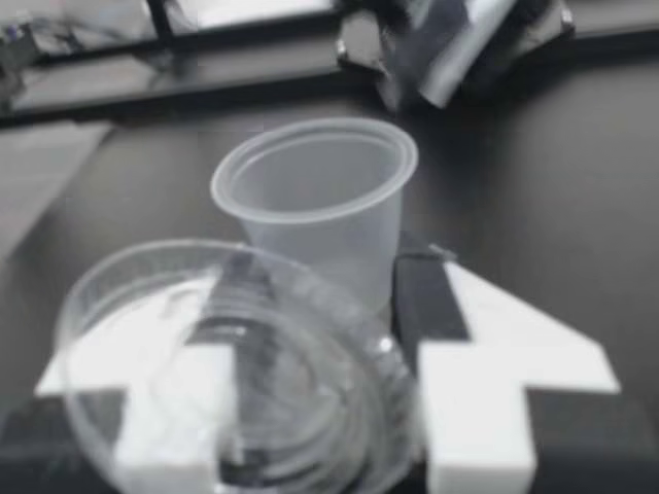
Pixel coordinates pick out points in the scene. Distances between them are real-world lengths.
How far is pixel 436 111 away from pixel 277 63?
22.3 cm

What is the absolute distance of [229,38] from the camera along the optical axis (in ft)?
2.483

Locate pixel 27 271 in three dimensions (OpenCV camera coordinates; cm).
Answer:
(-20.0, 1.0, 43.8)

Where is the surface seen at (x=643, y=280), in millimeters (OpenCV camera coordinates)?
(155, 12, 321)

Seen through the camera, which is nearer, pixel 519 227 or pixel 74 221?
pixel 519 227

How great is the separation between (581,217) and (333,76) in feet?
0.935

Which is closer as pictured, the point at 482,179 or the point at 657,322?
the point at 657,322

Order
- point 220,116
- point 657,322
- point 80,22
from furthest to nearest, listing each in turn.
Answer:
point 80,22 → point 220,116 → point 657,322

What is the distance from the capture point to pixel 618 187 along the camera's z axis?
386 millimetres

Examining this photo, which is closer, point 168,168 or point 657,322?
point 657,322

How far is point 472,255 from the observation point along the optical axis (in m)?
0.361

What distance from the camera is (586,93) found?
0.493m

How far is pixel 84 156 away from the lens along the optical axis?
1.897 ft

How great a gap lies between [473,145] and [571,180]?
0.083 metres

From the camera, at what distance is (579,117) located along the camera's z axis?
46.4cm

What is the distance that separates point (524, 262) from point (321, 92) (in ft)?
1.002

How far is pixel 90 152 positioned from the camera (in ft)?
1.918

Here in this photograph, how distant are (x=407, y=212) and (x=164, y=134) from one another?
276mm

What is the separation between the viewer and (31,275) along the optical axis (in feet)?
1.416

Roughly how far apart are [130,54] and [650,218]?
0.632 meters

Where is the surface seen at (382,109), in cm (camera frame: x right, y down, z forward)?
(4.7, -12.2, 54.3)

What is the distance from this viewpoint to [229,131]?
56.5 centimetres

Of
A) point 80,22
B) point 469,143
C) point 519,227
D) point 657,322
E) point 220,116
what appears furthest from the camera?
point 80,22
